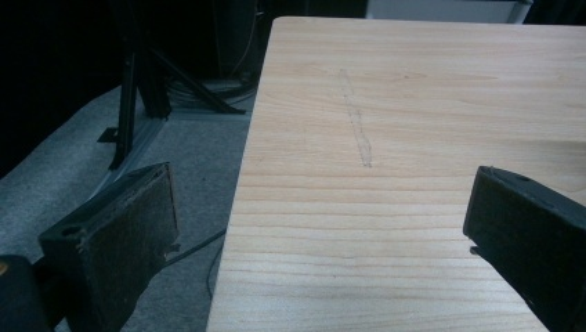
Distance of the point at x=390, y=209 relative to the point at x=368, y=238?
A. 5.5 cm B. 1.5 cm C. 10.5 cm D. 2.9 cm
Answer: D
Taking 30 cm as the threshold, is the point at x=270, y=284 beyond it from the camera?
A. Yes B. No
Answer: B
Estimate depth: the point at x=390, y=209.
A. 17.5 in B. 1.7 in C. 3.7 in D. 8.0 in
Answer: D
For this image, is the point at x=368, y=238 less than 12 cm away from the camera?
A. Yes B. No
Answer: B
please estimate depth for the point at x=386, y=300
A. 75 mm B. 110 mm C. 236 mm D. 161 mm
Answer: D
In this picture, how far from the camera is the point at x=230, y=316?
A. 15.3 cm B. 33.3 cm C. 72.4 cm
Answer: A
